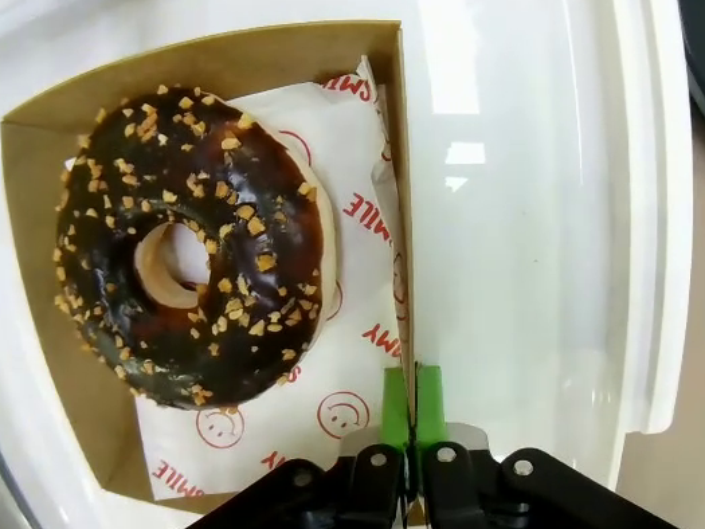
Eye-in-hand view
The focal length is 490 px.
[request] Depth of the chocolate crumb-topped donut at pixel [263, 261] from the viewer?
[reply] 11.7 centimeters
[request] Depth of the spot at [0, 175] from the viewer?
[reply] 16.7 centimeters
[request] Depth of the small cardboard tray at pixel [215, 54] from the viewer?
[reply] 11.5 centimeters
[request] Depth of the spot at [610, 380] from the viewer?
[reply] 13.8 centimeters
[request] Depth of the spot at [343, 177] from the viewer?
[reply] 13.8 centimeters
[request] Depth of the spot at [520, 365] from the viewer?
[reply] 15.1 centimeters
